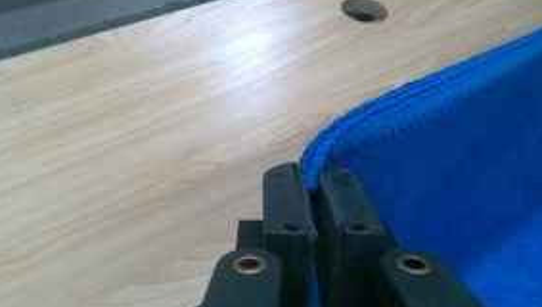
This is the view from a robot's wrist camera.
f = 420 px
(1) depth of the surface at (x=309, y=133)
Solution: 12.5 inches
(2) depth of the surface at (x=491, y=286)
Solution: 9.5 inches
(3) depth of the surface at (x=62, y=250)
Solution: 9.3 inches
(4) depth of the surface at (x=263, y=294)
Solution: 2.5 inches
